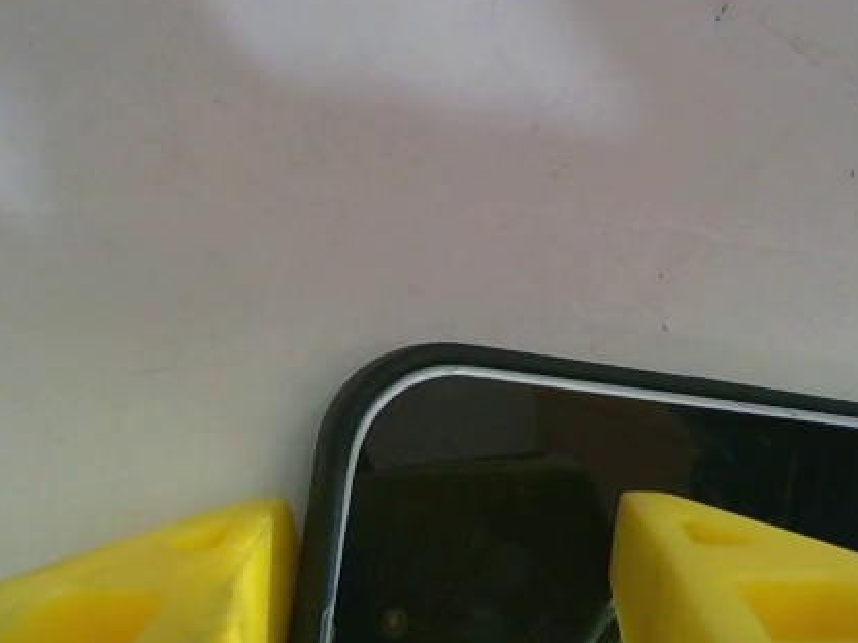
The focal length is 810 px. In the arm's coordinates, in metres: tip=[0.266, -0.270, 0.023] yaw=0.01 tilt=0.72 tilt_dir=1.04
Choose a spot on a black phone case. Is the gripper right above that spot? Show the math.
Black phone case: pixel (322, 485)
Where the gripper would land: (445, 530)
Gap right in the picture ≈ -0.015 m
Gap up in the picture ≈ 0.006 m
Picture right, in the arm's axes = (cos(yaw), sin(yaw)) = (cos(0.01), sin(0.01)) = (1.000, 0.010)
Picture up, in the arm's axes = (-sin(yaw), cos(yaw)) = (-0.010, 1.000)
Move = gap right × picture right + gap up × picture up = -0.015 × (1.000, 0.010) + 0.006 × (-0.010, 1.000) = (-0.015, 0.006) m
Goal = tip + move = (0.266, -0.270) + (-0.015, 0.006) = (0.251, -0.264) m
Length of the move = √((-0.015)² + 0.006²) = 0.016 m
Lined up (within 0.02 m)? 0.016 < 0.02, so yes
